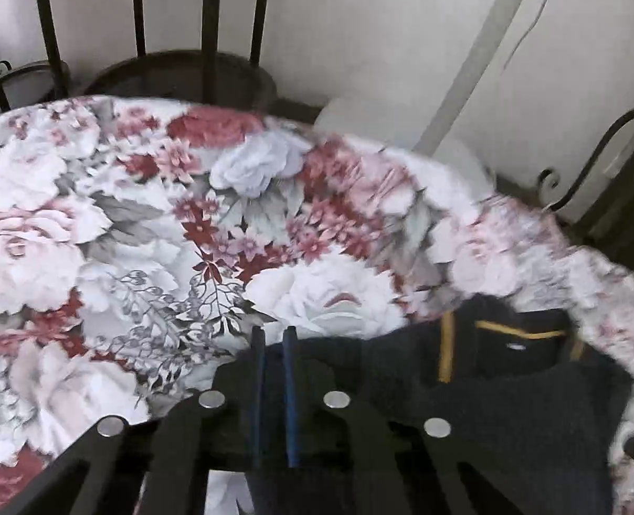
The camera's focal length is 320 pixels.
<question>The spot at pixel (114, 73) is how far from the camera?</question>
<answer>About 45.1 cm.</answer>
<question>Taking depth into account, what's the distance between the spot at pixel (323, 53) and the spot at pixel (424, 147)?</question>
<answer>About 27.1 cm.</answer>
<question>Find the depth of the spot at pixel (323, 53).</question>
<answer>About 53.4 cm.</answer>
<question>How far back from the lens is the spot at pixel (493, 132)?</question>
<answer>About 56.8 cm.</answer>
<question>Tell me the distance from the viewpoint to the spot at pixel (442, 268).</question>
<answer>About 22.2 cm.</answer>
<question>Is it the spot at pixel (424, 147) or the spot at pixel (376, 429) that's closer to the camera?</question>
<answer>The spot at pixel (376, 429).</answer>
